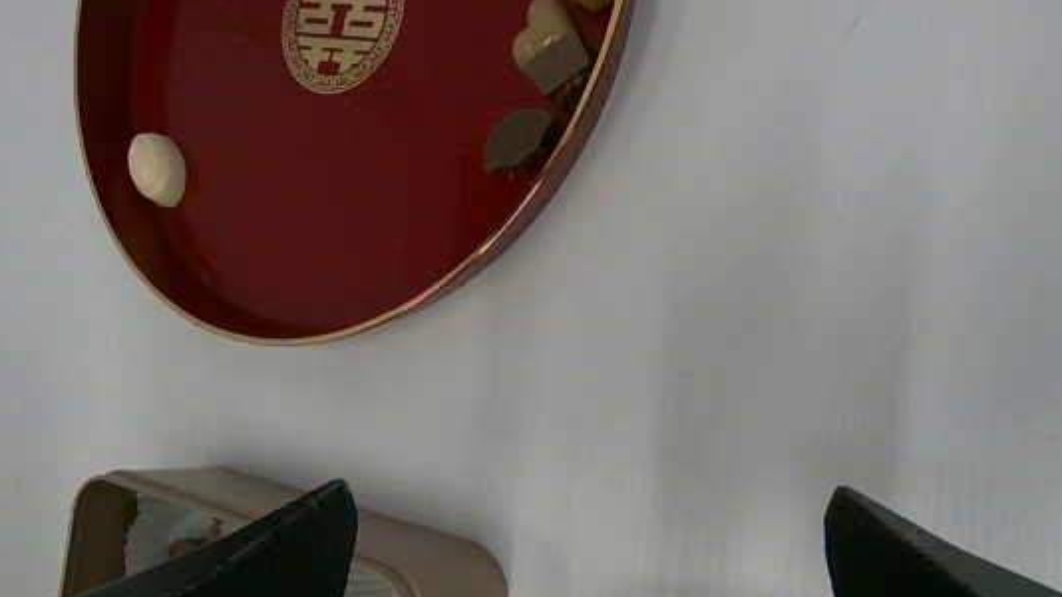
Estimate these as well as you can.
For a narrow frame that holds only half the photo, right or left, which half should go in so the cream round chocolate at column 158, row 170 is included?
left

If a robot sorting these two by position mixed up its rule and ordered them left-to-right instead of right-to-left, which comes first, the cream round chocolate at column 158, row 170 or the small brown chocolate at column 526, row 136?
the cream round chocolate

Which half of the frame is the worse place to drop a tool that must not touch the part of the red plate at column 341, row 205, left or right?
left

